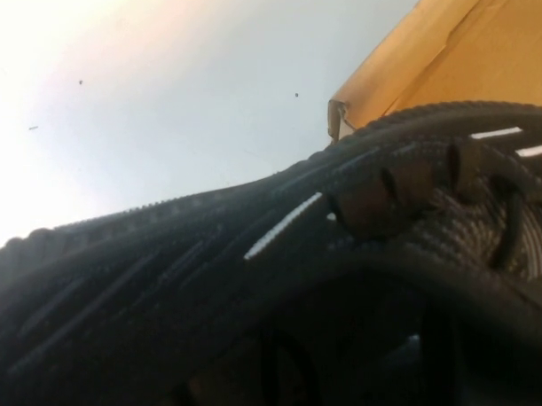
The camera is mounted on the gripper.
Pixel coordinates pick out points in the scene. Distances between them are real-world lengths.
Query: Distance, the spot at column 288, row 45 to the spot at column 71, row 124? No need to be exact.
Result: ~18 cm.
Query: I'd like to know the distance between the spot at column 379, row 12 and the spot at column 314, row 118. No need to be exact.
Result: ~10 cm.
Query: Give the depth of the spot at column 238, row 162 relative to the camera. No need to be exact.
Result: ~40 cm.
Query: For this image, determine the depth of the spot at column 314, row 118. No need to be exact.
Result: ~40 cm.
